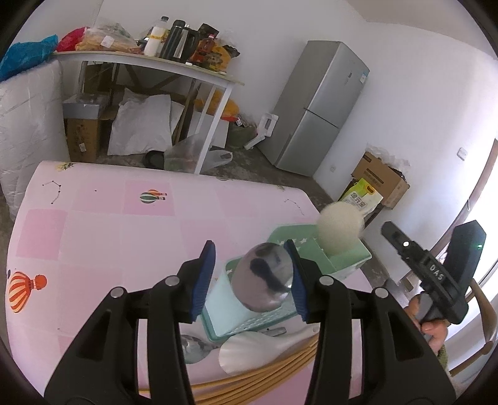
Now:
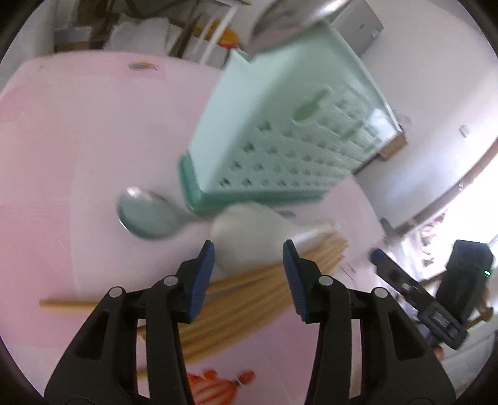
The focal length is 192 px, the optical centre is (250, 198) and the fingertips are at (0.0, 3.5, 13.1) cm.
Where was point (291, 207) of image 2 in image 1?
[284, 323]
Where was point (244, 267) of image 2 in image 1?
[242, 370]
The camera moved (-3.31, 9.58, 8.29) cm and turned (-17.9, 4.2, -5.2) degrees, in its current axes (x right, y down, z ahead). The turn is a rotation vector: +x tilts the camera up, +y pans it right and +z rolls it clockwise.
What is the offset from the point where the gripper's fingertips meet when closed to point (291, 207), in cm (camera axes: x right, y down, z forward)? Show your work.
In image 1: (284, 323)
Lens distortion: too large to triangulate
Depth by eye ≈ 21.3 cm
Right of the camera = (x - centre x) * depth / focal length = (291 - 250) * 21.3 / 192 = 4.5 cm
Down from the camera = (y - centre y) * depth / focal length = (207 - 198) * 21.3 / 192 = 1.0 cm
Offset = (right, down, depth) - fingertips = (4.5, 1.0, 21.3) - (0.0, 3.5, 13.1) = (4.5, -2.5, 8.2) cm
Between the fingers? no
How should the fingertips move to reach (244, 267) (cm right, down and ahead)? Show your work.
In image 1: (242, 370)
Lens distortion: too large to triangulate
Depth by eye ≈ 13.5 cm
Right of the camera ≈ -0.5 cm
Down from the camera ≈ 5.1 cm
Offset = (right, down, depth) - fingertips = (-0.5, 5.1, 13.5) - (0.0, 3.5, 13.1) = (-0.5, 1.6, 0.4) cm
Between the fingers? maybe
